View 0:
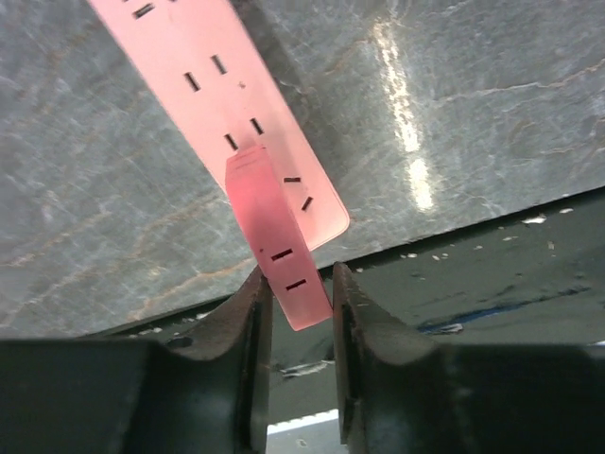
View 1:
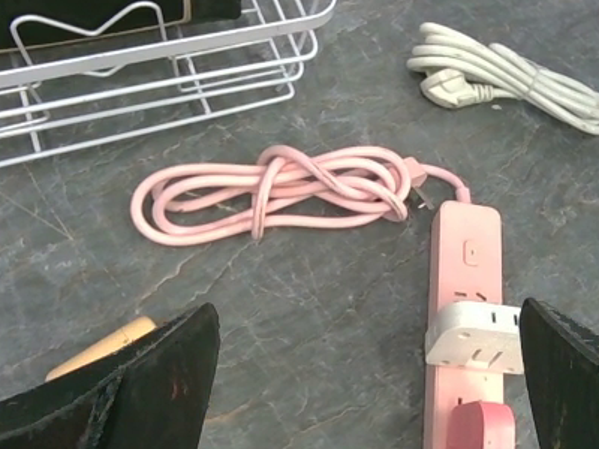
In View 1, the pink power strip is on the right.
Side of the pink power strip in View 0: left.
